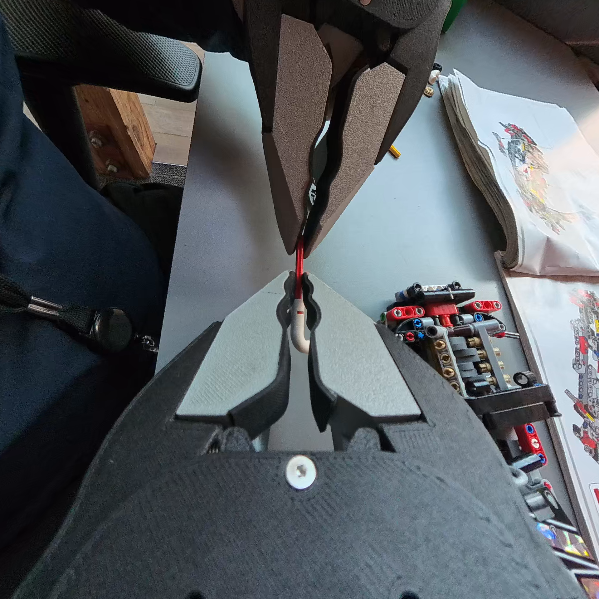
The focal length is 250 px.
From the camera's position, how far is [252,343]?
86 millimetres

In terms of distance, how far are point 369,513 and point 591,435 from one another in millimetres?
252

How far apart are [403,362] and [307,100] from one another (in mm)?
119

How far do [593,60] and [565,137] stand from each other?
30.5cm

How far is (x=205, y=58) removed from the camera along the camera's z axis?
24.9 centimetres

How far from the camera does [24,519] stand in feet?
0.506

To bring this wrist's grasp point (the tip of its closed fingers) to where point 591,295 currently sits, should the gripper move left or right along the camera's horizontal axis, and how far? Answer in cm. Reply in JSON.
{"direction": "right", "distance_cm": 26.8}

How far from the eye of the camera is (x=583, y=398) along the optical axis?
19.3 cm

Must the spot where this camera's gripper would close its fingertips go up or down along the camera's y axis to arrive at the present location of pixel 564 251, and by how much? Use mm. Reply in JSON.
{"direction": "up", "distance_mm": 28}

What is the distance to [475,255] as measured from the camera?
228 millimetres

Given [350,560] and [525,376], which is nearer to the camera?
[350,560]

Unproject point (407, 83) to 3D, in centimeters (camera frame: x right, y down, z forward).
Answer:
(5.3, -10.5, 12.3)

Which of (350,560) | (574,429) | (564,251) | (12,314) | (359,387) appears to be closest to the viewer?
(350,560)

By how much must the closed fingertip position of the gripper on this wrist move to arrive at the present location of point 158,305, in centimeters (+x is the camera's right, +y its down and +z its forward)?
(-12.8, 1.9, 7.5)

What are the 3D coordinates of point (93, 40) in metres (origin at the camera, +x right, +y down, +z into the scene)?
(-0.193, -0.242, 0.235)

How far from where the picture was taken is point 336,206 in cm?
13.9

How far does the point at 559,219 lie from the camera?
239 millimetres

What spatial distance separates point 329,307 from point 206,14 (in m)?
0.222

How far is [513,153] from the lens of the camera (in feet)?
0.870

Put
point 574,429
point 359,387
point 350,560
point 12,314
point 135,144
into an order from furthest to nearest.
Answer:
point 135,144 > point 574,429 > point 12,314 > point 359,387 > point 350,560

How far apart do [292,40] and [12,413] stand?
216mm

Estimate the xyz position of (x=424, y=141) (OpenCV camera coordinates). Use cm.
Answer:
(13.4, -17.0, 27.1)

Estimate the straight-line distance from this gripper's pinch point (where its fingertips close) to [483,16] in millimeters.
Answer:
597

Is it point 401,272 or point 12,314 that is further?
point 401,272

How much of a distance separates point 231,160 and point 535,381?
0.258 metres

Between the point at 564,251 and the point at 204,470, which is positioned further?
the point at 564,251

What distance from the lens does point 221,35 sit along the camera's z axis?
0.181 m
